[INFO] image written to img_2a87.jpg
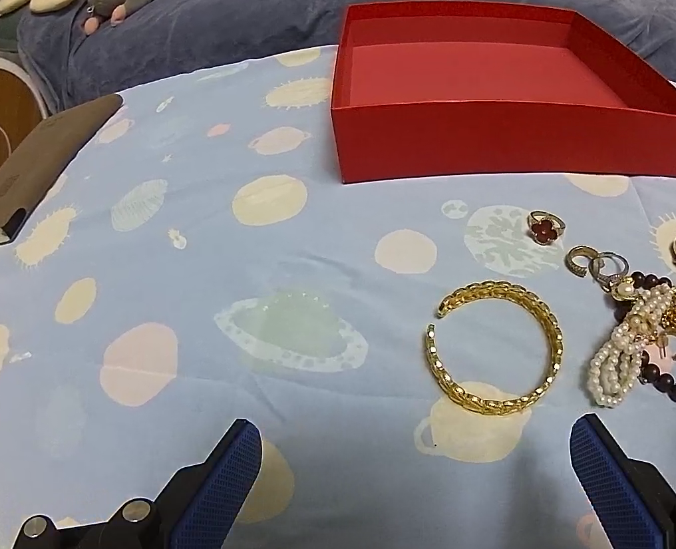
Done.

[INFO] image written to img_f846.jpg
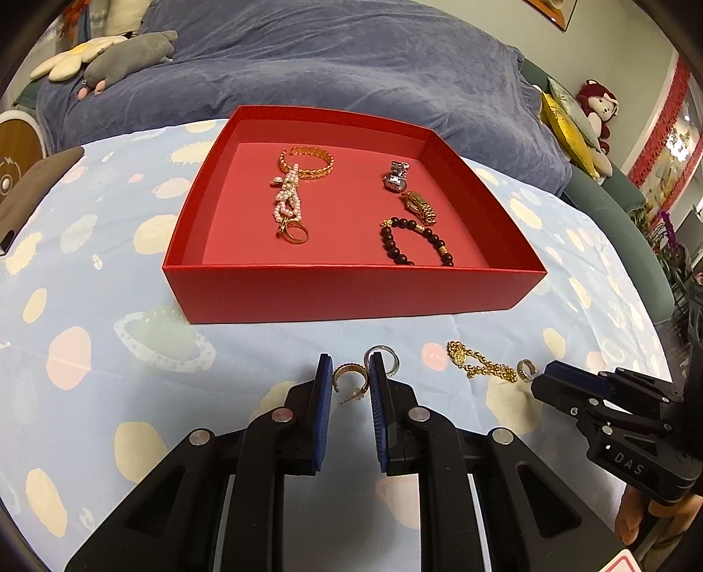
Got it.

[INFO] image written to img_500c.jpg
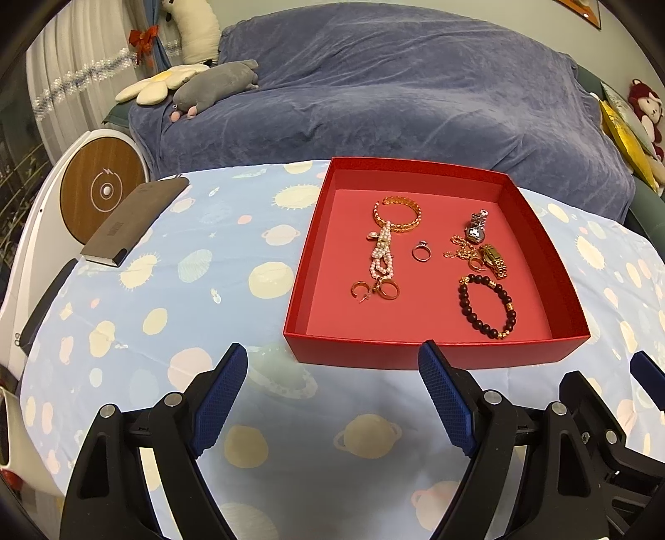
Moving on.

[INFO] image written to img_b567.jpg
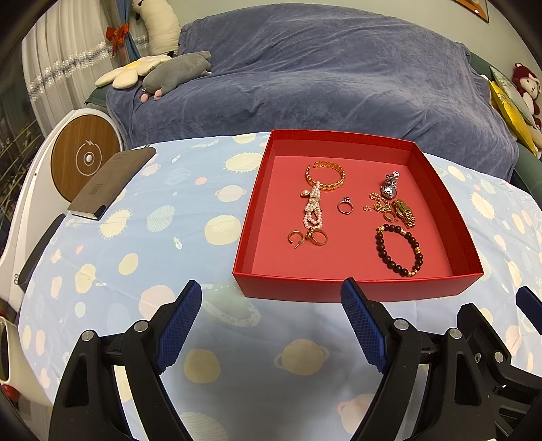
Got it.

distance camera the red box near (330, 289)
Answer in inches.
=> 6.1 inches
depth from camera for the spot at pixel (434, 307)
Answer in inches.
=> 6.2 inches
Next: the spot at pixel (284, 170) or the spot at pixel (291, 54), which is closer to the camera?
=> The spot at pixel (284, 170)
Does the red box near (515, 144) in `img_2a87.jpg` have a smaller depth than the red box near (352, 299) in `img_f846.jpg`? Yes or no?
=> No
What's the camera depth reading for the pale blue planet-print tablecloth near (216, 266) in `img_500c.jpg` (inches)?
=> 10.3 inches
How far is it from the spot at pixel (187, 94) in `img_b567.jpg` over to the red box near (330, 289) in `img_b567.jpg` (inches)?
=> 38.5 inches
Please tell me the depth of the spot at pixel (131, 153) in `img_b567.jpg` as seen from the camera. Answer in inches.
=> 15.4 inches
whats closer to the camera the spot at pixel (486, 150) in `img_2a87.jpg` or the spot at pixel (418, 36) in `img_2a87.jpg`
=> The spot at pixel (486, 150) in `img_2a87.jpg`
